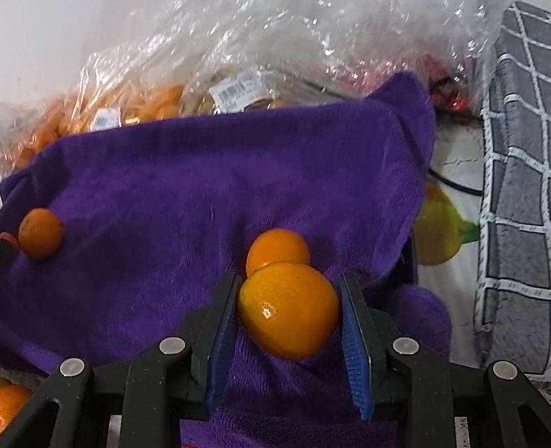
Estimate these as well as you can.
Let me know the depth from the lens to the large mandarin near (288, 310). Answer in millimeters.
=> Roughly 101 mm
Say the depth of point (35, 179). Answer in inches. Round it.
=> Roughly 11 in
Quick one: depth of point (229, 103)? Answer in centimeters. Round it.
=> Roughly 27 cm
